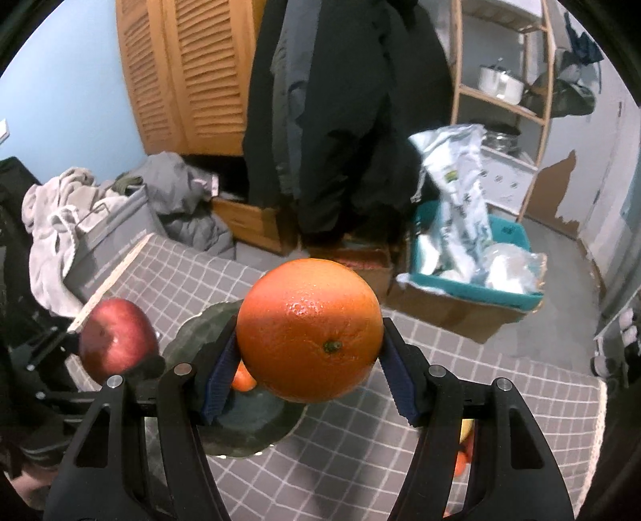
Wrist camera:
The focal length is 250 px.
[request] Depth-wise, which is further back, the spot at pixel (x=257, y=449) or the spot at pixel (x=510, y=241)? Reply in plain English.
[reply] Looks like the spot at pixel (x=510, y=241).
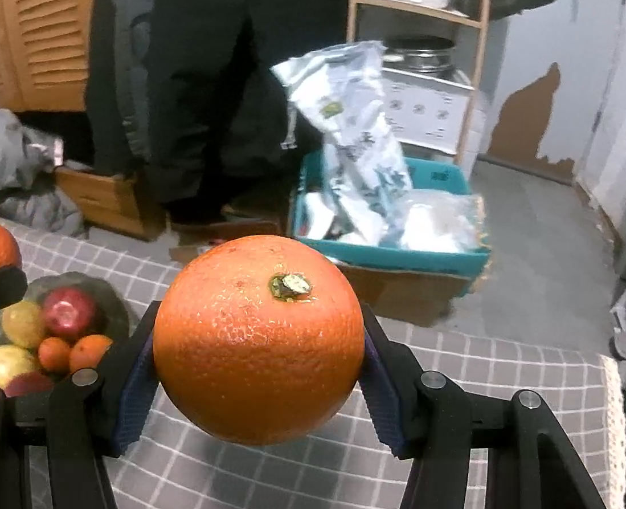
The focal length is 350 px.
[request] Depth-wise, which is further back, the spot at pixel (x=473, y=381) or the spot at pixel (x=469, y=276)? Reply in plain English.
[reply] Looks like the spot at pixel (x=469, y=276).
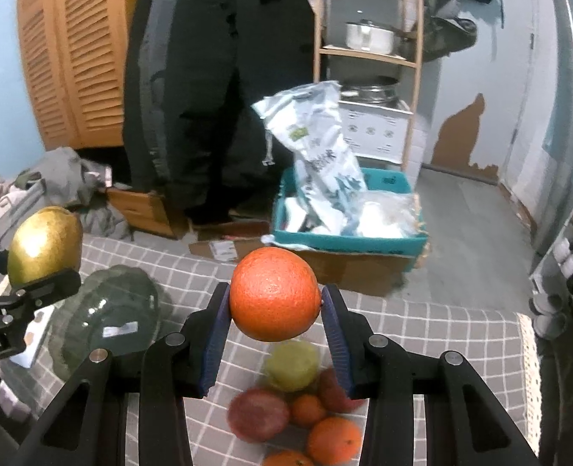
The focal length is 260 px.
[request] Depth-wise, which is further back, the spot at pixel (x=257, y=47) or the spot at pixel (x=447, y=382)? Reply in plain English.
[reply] Looks like the spot at pixel (x=257, y=47).
